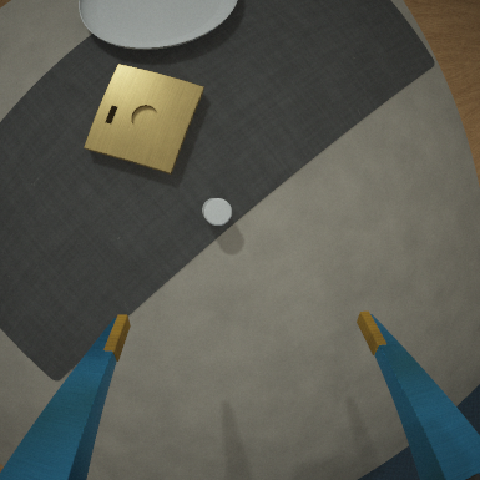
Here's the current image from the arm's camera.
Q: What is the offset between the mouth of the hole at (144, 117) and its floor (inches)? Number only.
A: 0.2
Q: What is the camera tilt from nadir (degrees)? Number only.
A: 14
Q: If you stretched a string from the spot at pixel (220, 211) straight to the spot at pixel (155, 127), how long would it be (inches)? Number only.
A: 3.7
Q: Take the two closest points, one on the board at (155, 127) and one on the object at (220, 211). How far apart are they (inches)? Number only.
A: 1.6
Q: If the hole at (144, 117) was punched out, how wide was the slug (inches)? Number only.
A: 0.9
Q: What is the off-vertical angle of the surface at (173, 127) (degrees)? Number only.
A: 90
